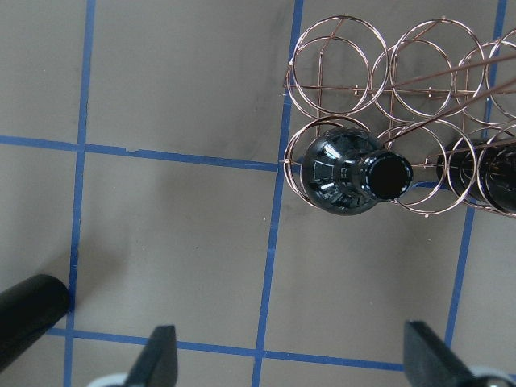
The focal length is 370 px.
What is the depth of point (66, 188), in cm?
45.8
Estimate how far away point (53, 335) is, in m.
0.478
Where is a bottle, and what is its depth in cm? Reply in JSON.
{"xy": [348, 173], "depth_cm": 25.1}
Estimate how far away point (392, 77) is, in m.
0.416
